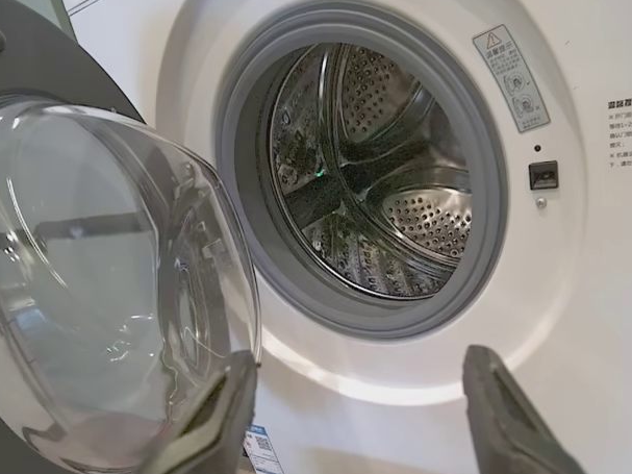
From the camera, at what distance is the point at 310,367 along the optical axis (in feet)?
2.104

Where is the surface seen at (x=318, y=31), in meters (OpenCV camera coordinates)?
(0.003, -0.179, 0.464)

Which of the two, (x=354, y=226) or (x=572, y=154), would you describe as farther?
(x=354, y=226)

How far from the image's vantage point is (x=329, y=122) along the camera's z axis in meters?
0.832

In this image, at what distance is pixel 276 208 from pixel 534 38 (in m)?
0.374

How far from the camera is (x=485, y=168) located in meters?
0.425

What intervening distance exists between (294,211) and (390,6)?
329 millimetres

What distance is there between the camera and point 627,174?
353 mm

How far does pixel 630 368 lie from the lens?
15.98 inches

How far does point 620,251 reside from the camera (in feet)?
1.233

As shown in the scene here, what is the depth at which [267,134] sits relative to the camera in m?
0.616

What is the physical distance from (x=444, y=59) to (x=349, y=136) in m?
0.416

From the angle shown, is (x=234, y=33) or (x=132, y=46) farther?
(x=132, y=46)

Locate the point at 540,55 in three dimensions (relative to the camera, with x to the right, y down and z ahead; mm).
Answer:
(163, -131, 368)

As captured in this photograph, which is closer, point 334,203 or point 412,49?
point 412,49

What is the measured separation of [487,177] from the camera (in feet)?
1.403

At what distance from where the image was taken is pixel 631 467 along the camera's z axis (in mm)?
441

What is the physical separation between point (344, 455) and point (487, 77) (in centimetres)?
51.3

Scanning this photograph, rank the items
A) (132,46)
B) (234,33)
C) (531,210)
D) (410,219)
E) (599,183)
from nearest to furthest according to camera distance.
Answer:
(599,183) → (531,210) → (234,33) → (132,46) → (410,219)

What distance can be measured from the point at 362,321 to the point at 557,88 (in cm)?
32.0

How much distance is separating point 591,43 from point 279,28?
0.884 ft

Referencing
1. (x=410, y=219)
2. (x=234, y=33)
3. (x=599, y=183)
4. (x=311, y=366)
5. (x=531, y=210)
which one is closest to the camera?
(x=599, y=183)

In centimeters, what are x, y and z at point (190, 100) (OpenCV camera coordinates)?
(-13.6, -14.8, 58.4)
